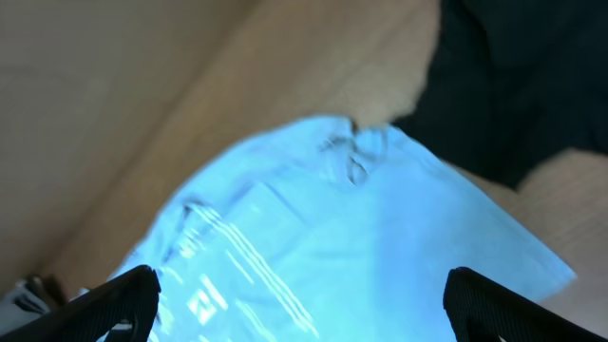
Prompt: How far left or right should I steer the arm to line up with the cloth seen at column 307, row 241 (centimeters)? Tell me briefly.
Response: Best guess: 0.6 centimetres right.

Prompt: Along the approach direction, how far is the cloth seen at column 307, row 241 past the fingertips (centimeters)? Tell me briefly.
Response: About 24.8 centimetres, forward only.

